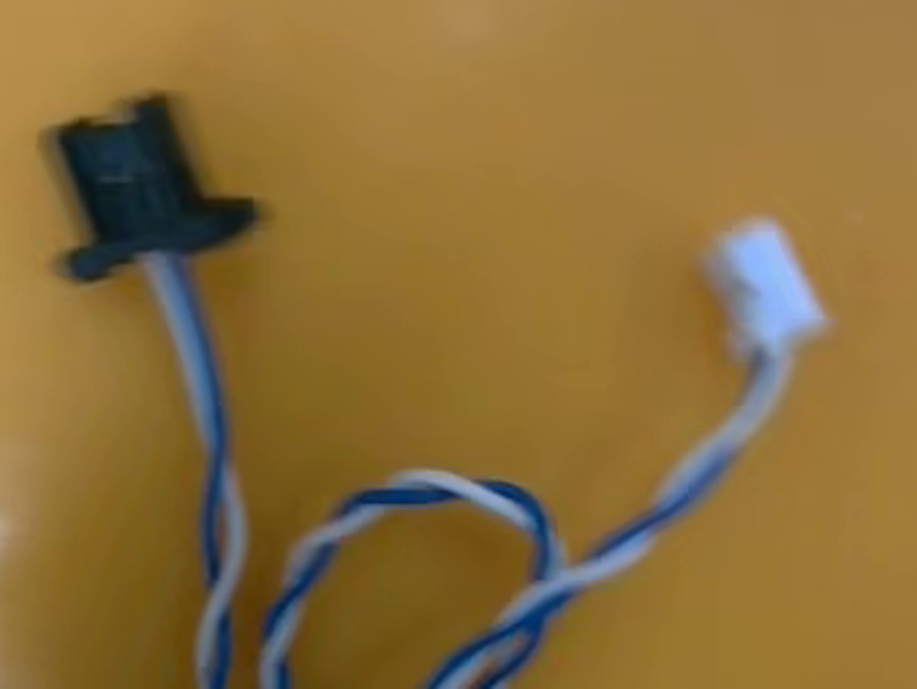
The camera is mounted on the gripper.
- Can you estimate how long the white plug is?
- The true length of the white plug, not its pixel size, is 0.011 m.
